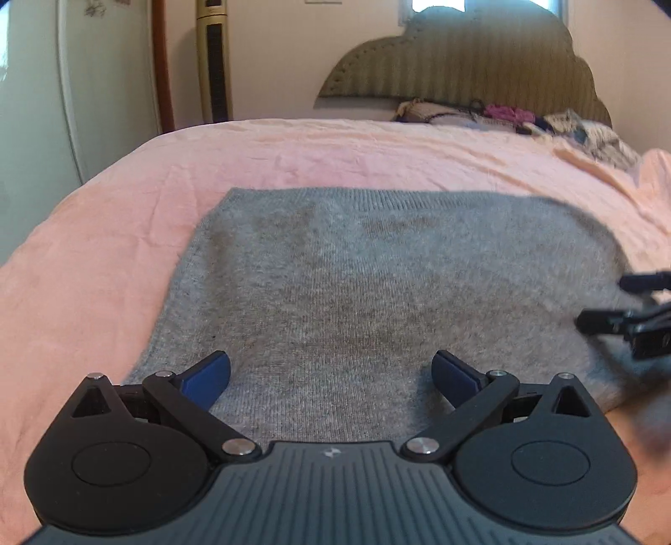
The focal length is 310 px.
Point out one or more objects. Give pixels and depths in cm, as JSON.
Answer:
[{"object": "grey knitted garment", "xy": [377, 285], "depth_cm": 18.6}, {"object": "olive scalloped headboard", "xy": [461, 63], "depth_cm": 121.1}, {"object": "pink bedsheet", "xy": [105, 259], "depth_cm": 22.1}]

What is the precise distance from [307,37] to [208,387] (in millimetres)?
1530

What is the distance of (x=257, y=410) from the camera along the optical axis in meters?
0.130

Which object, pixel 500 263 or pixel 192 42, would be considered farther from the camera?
pixel 192 42

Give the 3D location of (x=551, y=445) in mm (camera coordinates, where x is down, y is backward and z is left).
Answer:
(37, -50, -49)

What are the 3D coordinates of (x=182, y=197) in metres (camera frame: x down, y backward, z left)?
(-0.088, -0.308, 0.163)

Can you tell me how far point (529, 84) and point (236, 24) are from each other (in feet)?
5.151

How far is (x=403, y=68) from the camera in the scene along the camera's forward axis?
1.232m

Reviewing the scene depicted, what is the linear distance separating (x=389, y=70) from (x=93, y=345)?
1552 mm

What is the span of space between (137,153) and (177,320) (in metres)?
0.498

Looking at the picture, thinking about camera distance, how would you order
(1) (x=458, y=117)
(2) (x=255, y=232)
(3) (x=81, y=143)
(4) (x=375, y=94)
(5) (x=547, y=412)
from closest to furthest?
(5) (x=547, y=412) < (2) (x=255, y=232) < (3) (x=81, y=143) < (1) (x=458, y=117) < (4) (x=375, y=94)

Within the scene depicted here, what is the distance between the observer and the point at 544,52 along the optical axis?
112.3cm

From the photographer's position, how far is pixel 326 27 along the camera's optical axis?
110.6 centimetres

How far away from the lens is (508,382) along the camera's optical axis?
3.31 inches

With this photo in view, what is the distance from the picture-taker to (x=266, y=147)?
452 millimetres

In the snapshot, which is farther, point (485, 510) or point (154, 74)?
point (154, 74)

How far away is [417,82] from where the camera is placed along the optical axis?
127.8 centimetres

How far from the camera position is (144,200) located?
1.010 feet
